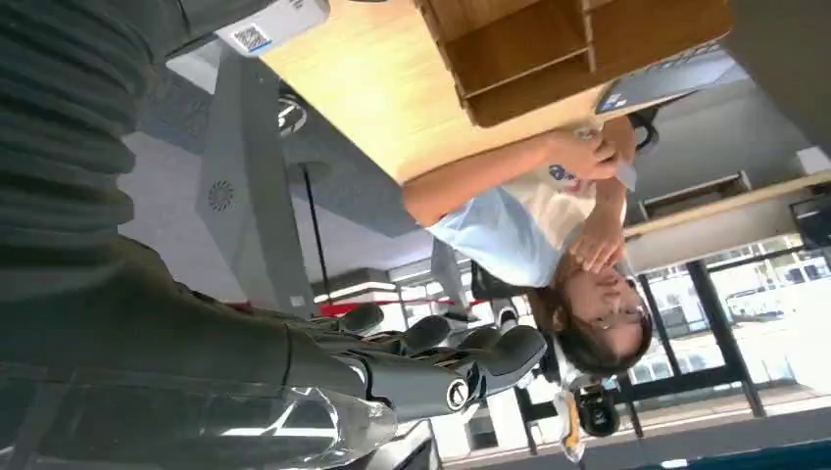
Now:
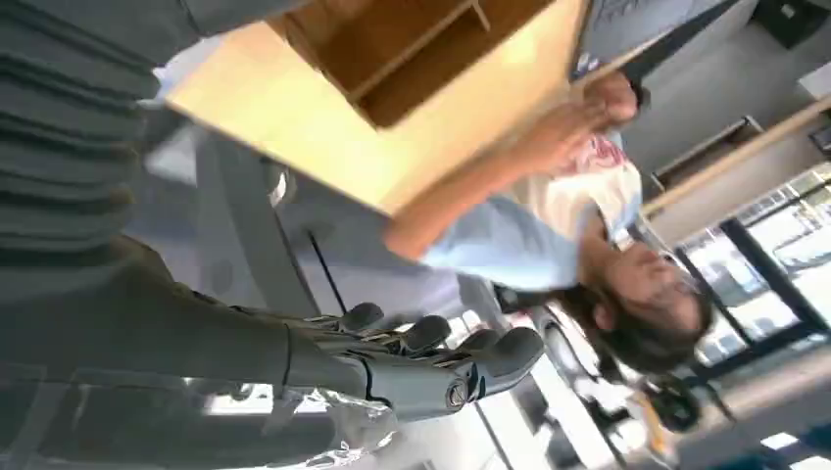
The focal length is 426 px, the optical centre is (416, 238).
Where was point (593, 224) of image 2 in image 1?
[575, 242]
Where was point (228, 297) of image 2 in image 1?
[224, 218]
